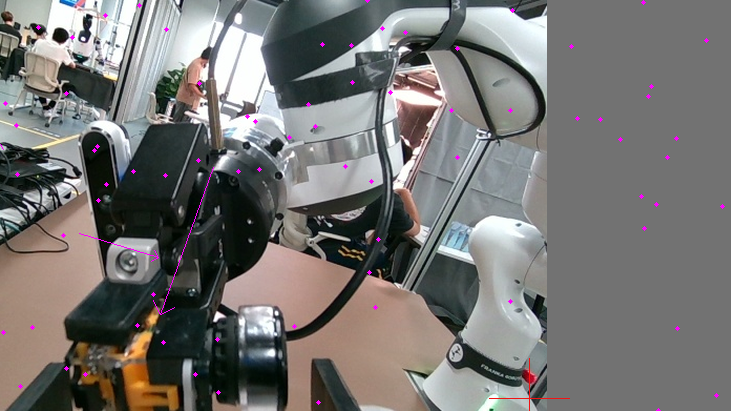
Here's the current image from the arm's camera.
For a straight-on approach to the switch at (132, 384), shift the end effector 22 millimeters left and 0 millimeters down.
